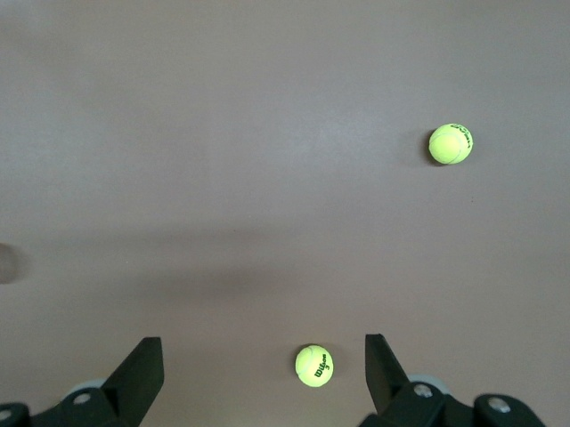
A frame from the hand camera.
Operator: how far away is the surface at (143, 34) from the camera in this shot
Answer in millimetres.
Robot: Its depth is about 575 mm.
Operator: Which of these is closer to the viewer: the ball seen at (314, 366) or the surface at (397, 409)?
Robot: The surface at (397, 409) is nearer.
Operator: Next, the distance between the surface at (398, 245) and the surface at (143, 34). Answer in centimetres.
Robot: It comes to 57.6 cm.
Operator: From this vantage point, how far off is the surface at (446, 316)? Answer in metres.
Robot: I'd estimate 0.650 m.
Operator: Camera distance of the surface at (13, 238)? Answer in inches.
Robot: The camera is 24.2 in from the surface at (13, 238).
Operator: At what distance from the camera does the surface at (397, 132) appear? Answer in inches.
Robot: It's roughly 23.9 in from the lens.
